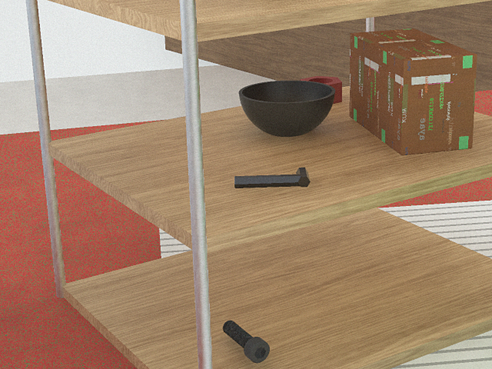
Taking depth into account, what's the distance between the hex key near (274, 180) and the point at (469, 83)?
[A] 0.188 meters [B] 0.131 meters
[A] 0.188 meters
Is the gap between the camera and the box near (413, 90) smaller than 0.3 meters?
[A] Yes [B] No
[B] No
Judging from the image, how far is the box near (413, 90) from the point at (288, 114)?
[A] 0.109 meters [B] 0.064 meters
[A] 0.109 meters
Give me the range from the camera to the hex key near (274, 180).
[A] 0.703 meters [B] 1.405 meters
[A] 0.703 meters
At what distance from the camera does the point at (240, 239) appear?
[A] 0.320 meters [B] 0.632 meters
[B] 0.632 meters
